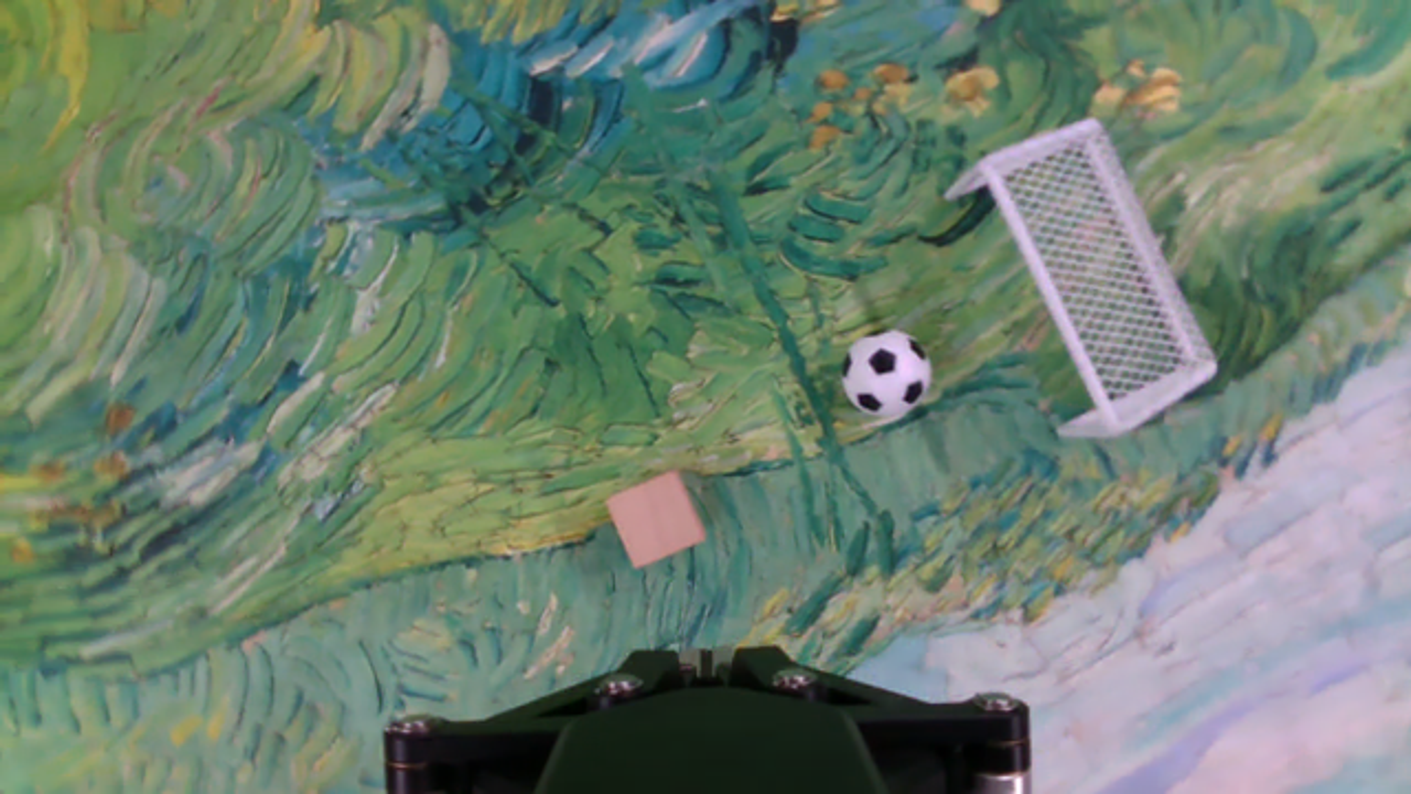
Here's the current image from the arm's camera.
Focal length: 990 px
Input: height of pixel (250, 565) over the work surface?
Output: 0.0 inches
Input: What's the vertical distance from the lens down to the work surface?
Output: 16.6 inches
